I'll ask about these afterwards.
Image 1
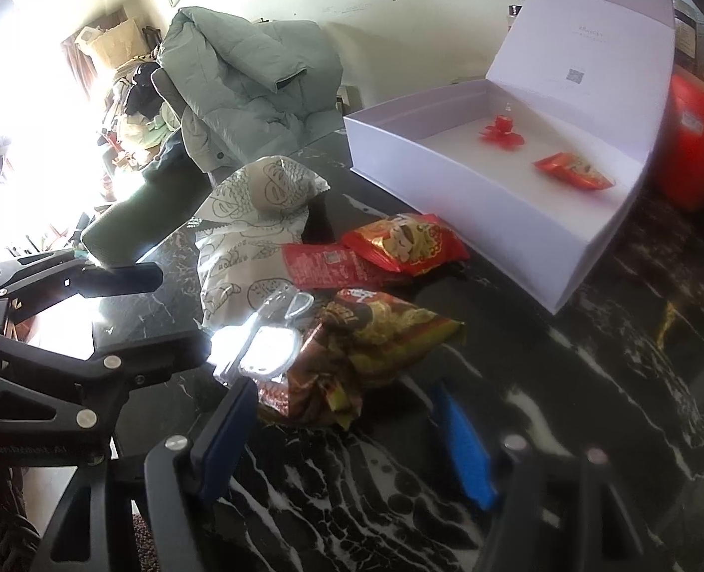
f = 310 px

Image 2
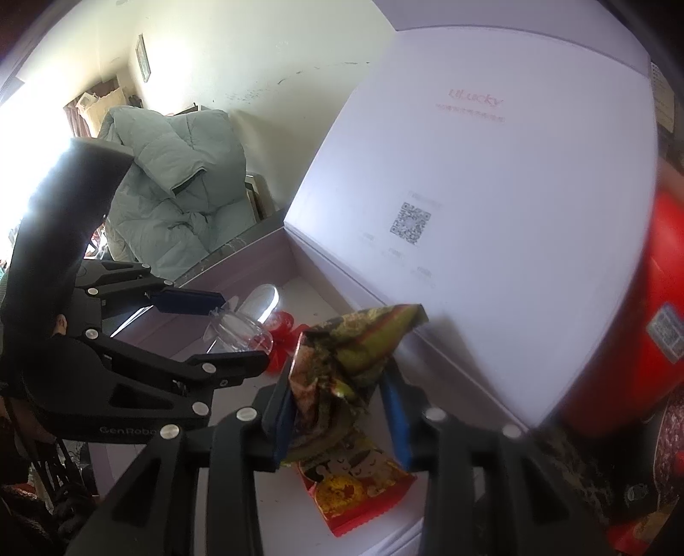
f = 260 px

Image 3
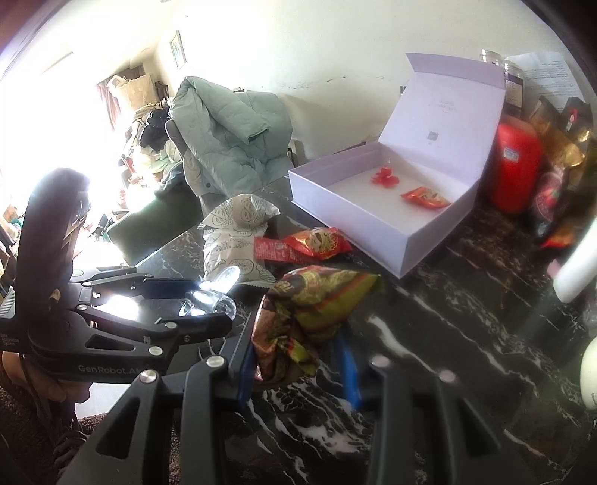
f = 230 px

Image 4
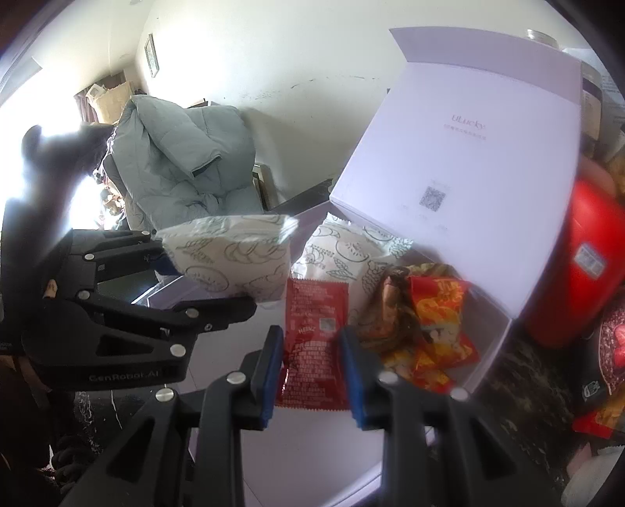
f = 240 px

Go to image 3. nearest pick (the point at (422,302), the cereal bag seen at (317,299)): The cereal bag seen at (317,299).
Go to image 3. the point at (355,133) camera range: 70.8 cm.
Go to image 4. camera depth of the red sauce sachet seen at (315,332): 12.4 cm.
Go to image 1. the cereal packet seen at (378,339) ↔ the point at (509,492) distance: 7.0 cm.
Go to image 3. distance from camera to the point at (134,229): 86.2 cm.
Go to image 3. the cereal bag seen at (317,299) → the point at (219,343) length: 16.0 cm.
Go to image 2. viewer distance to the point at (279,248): 22.0 cm.
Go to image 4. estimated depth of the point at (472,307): 15.6 cm.
